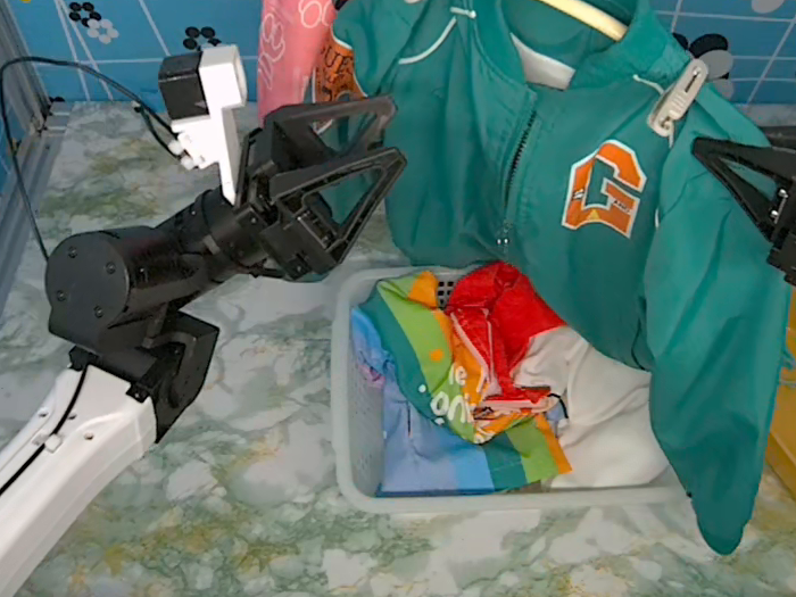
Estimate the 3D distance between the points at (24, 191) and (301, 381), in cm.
50.8
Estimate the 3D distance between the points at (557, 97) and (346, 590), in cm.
52.7
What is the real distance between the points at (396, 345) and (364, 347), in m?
0.039
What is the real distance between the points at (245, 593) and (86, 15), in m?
0.763
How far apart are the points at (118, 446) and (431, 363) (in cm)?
40.8
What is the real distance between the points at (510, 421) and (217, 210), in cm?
47.0
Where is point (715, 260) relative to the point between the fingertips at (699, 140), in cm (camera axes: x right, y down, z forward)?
2.1, 8.3, 2.6
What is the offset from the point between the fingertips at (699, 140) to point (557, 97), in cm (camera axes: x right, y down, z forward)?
-8.2, -3.5, 6.0
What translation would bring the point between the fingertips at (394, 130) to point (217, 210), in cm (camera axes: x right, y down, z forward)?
-11.2, 5.1, 0.8
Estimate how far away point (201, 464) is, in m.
0.899
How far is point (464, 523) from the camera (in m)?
0.858
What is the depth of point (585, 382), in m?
0.869
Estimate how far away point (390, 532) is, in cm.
85.0
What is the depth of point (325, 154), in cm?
57.6
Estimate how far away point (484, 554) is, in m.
0.839
